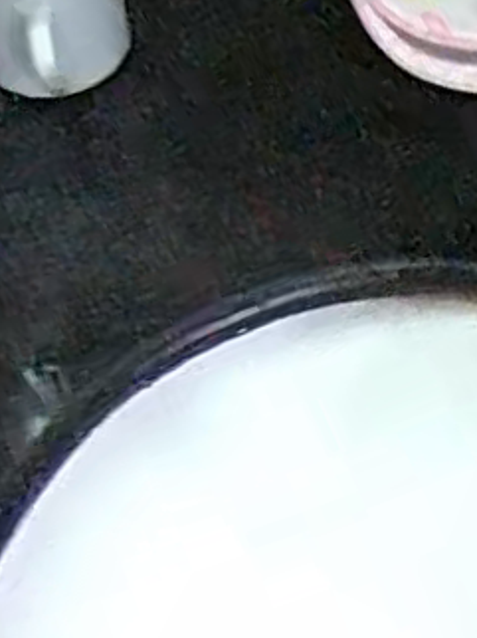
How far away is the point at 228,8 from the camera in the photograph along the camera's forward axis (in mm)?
574

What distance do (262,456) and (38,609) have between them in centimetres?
11.4

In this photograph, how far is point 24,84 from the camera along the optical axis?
52.1cm

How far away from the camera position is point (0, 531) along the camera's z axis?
1.400 ft

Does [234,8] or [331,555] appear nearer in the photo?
[331,555]

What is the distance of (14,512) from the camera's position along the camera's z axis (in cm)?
43.2

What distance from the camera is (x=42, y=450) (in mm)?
445

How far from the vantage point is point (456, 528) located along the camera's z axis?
1.640ft

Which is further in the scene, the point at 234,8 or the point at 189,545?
the point at 234,8

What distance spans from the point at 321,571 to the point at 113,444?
0.354 ft

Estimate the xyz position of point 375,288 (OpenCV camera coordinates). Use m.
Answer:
(0.058, -0.013, 0.473)

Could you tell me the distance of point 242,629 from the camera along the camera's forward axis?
0.513 m

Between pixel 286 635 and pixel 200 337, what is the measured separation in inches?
5.59

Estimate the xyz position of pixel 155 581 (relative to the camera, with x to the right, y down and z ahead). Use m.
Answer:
(-0.035, 0.113, 0.511)

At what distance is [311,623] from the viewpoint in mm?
510

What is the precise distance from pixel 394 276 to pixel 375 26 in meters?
0.128

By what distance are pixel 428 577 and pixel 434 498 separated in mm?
35

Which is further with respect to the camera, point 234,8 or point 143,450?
point 234,8

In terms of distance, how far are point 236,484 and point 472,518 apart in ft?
0.341

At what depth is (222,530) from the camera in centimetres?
51.1

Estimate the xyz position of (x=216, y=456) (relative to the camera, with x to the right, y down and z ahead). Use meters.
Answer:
(-0.009, 0.059, 0.505)
